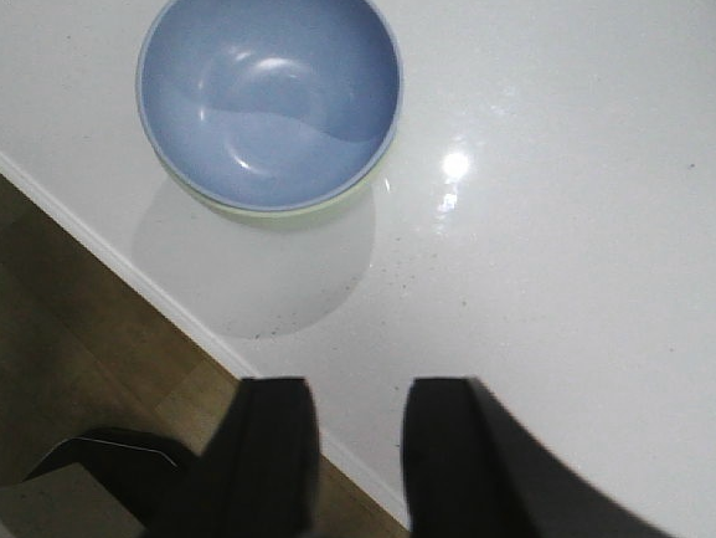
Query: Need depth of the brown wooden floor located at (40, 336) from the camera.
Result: Estimated at 1.088 m.
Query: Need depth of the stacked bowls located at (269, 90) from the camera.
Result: Estimated at 0.362 m.
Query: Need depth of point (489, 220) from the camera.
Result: Estimated at 0.362 m.
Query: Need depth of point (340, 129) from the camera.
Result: Estimated at 0.357 m.
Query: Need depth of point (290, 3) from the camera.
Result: Estimated at 0.336 m.
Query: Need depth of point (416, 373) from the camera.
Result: Estimated at 0.328 m.
